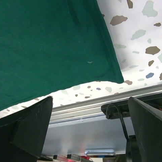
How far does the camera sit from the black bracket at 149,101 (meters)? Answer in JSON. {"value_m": 0.279}
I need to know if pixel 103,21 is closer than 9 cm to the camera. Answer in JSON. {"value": false}
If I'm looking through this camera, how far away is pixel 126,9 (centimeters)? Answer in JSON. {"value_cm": 15.0}
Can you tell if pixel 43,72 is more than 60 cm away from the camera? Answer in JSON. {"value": false}
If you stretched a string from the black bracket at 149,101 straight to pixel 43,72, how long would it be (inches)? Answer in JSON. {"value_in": 9.0}
